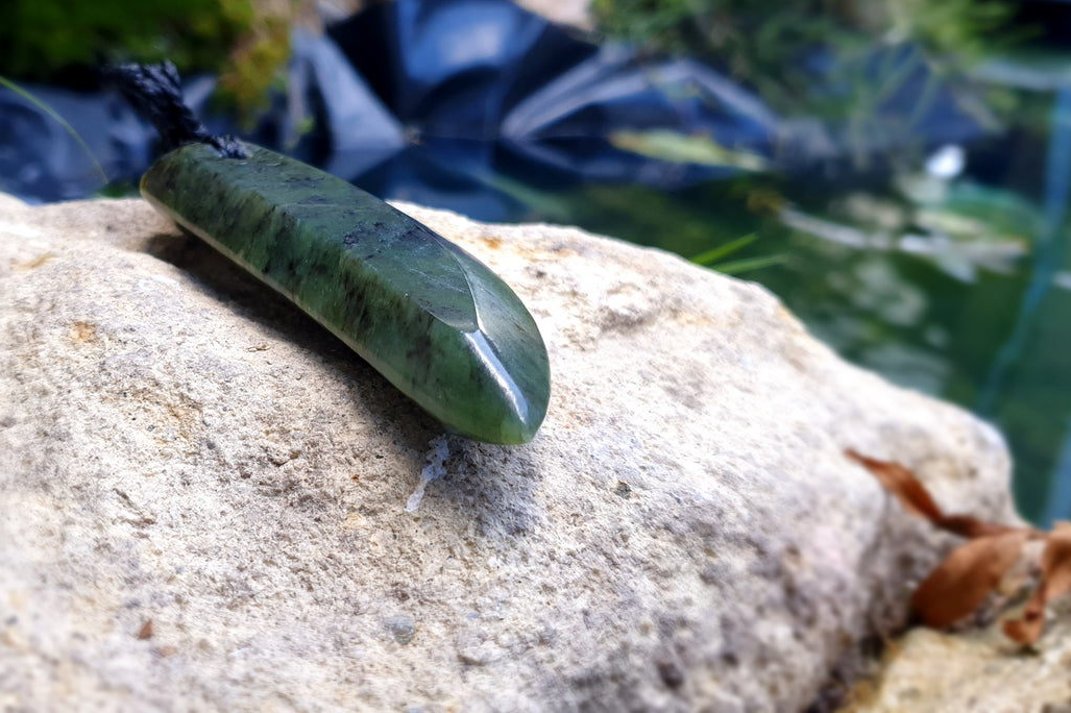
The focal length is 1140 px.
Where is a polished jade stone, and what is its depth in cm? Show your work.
Position in the image: (368, 283)
Endpoints: (169, 153), (545, 403)
Size in the image = √((545 - 169)² + (403 - 153)²) = 452 px
Physical size ≈ 6.0 cm
Depth = focal length × physical size / size in the image = 1140 × 6.0 / 452 = 15.1 cm
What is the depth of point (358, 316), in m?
0.149
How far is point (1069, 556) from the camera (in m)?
0.179
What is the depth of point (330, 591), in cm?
14.3
